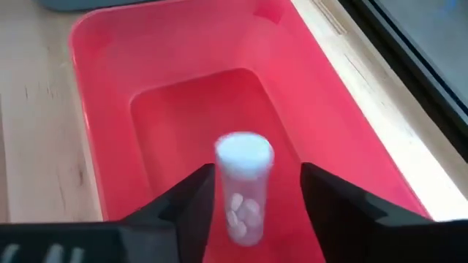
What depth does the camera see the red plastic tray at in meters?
0.185 m
